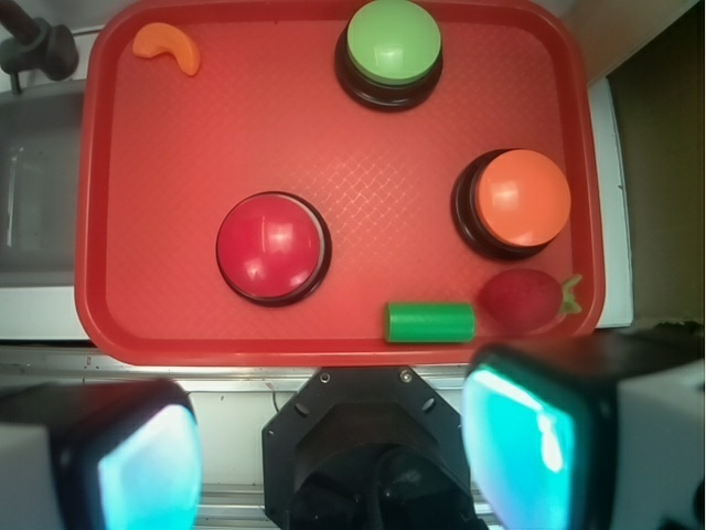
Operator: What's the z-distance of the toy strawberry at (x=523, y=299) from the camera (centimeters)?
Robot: Depth: 25.9 centimeters.
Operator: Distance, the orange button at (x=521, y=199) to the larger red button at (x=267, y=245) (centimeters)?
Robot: approx 18.0 centimeters
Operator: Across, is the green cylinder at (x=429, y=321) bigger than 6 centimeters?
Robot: no
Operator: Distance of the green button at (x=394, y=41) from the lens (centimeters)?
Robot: 25.8 centimeters or so.
